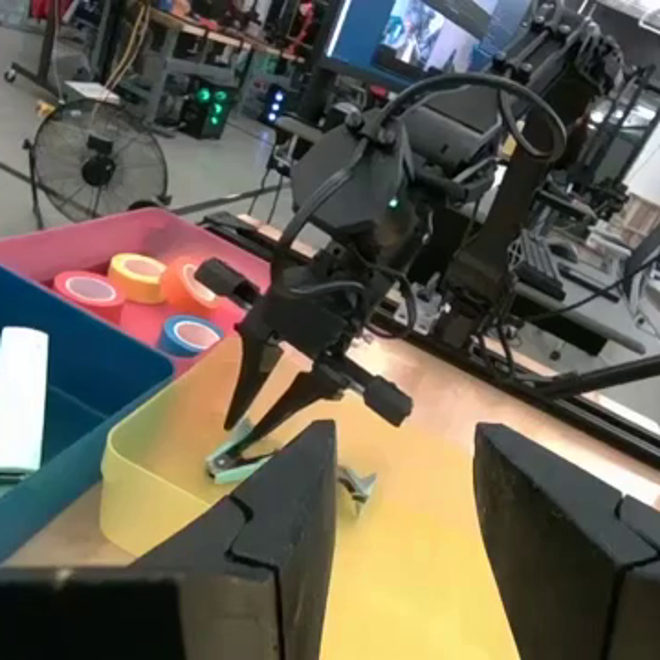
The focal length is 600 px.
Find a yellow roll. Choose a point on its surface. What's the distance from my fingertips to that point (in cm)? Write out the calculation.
Where the fingertips would meet: pixel (400, 440), depth ~ 11.0 cm
Yellow roll: pixel (134, 272), depth ~ 58.8 cm
Forward = object depth - fingertip depth = 58.8 - 11.0 = 47.8 cm
Right of the fingertips ~ -21.9 cm
Down from the fingertips ~ -8.3 cm
Distance = sqrt(forward**2 + right**2 + down**2) = sqrt(47.8**2 + (-21.9)**2 + (-8.3)**2) = 53.2 cm
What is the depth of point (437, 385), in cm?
71.3
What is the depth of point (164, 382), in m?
0.382
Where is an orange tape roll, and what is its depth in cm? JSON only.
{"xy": [191, 299], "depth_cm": 58.3}
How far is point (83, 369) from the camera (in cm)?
42.5
